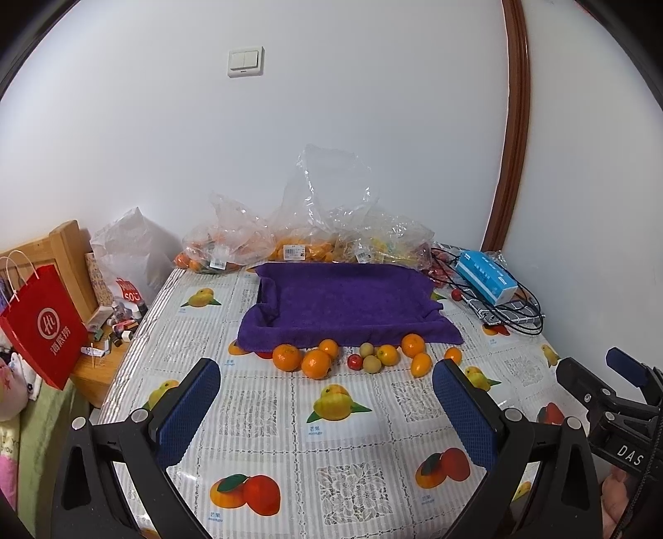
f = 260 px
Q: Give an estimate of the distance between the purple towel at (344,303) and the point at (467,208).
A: Just about 53.6 cm.
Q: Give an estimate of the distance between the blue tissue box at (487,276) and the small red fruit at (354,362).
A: Just about 38.9 cm.
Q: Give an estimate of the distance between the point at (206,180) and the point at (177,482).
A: Just about 66.2 cm.
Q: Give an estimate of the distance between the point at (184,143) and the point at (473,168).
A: Just about 82.6 cm.
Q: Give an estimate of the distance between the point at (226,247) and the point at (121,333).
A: Just about 43.7 cm.
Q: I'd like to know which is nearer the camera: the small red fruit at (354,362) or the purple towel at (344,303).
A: It's the small red fruit.
